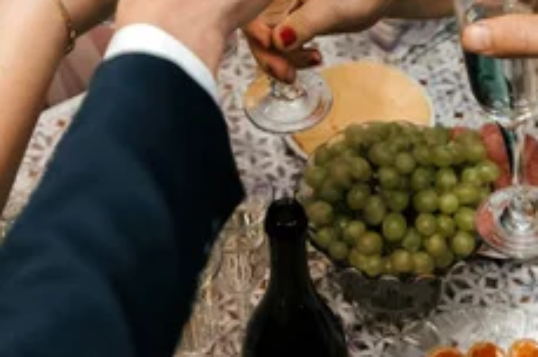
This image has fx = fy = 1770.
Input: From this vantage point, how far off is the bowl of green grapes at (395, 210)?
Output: 121.1 cm
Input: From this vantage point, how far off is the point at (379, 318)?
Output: 121.8 cm
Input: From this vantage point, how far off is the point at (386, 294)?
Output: 120.7 cm
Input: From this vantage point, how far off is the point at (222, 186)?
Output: 98.3 cm
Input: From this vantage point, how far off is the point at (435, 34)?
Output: 146.8 cm
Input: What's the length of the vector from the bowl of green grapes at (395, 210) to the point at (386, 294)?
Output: 5.8 cm
